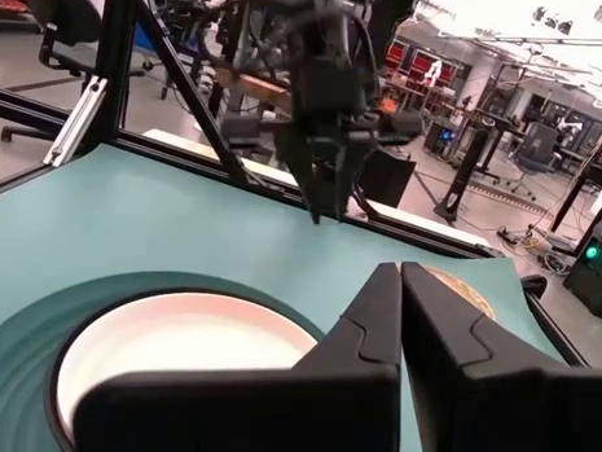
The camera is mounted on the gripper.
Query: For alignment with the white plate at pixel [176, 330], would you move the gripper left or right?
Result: Left.
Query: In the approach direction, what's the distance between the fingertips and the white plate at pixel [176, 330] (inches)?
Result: 7.0 inches.
